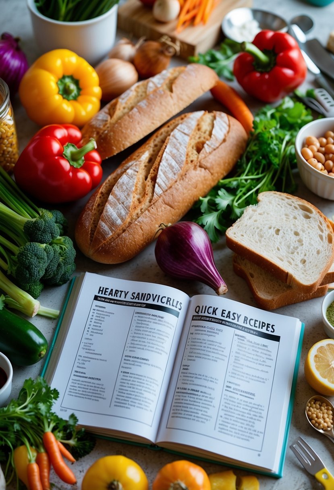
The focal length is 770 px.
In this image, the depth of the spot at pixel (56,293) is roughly 80.6 centimetres.
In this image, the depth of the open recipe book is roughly 73.8 centimetres.
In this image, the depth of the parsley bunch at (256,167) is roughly 89.8 centimetres.
